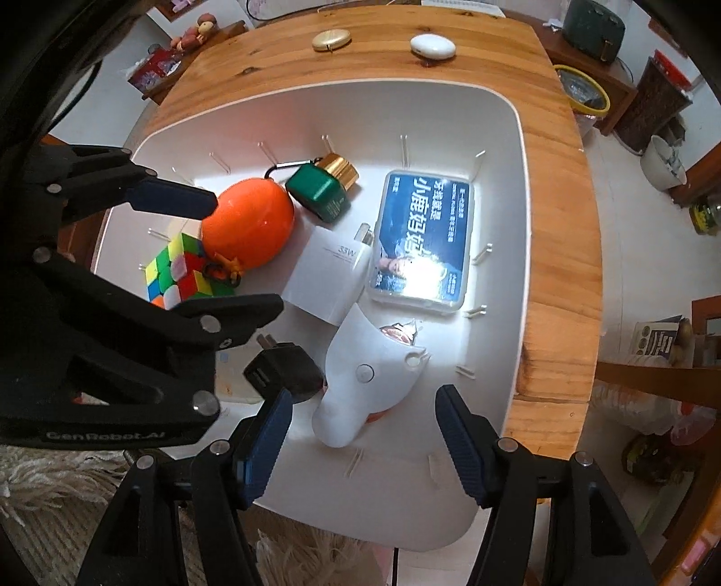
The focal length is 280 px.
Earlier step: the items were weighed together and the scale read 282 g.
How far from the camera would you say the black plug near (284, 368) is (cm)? about 14.6 centimeters
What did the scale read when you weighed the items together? 282 g
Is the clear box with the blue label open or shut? Shut
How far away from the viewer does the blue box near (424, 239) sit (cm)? about 15.4 centimeters
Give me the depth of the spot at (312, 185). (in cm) about 16.9 centimeters
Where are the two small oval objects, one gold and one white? They are on the wooden table, beyond the far edge of the white tub.
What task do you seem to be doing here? Sorting small items with a tub
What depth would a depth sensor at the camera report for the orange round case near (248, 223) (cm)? about 16.6 centimeters
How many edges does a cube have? A cube has twelve edges.
